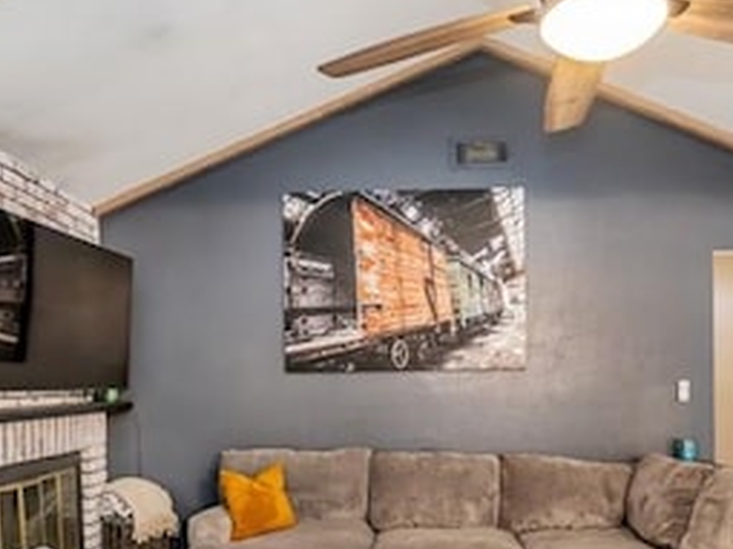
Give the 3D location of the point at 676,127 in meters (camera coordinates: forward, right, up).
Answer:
(4.39, 1.93, 0.86)

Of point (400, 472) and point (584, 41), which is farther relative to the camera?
point (400, 472)

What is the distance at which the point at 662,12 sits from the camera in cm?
186

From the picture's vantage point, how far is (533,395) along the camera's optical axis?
420cm

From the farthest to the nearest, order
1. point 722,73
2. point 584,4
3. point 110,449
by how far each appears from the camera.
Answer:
point 110,449 → point 722,73 → point 584,4

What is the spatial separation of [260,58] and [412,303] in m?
1.64

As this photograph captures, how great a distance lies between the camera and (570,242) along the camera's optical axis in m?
4.33

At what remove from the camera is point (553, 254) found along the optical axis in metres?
4.32

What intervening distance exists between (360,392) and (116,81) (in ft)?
7.05

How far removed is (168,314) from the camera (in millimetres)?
4396

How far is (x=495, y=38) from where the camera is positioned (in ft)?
13.9

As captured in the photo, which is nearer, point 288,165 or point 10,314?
point 10,314

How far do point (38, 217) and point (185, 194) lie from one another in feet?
3.28

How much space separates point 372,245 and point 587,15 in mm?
2575

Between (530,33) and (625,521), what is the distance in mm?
2765

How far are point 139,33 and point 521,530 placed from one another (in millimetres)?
3022

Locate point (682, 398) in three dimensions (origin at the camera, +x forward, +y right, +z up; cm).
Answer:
(414, 196, -78)

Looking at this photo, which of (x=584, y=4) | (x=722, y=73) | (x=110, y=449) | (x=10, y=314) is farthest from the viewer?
(x=110, y=449)

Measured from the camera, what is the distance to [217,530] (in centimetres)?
344

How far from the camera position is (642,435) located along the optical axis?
4.13 m

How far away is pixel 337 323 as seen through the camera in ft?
14.1

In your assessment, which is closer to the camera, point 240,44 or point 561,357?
point 240,44

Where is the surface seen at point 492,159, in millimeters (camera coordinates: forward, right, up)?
(4379, 790, 665)
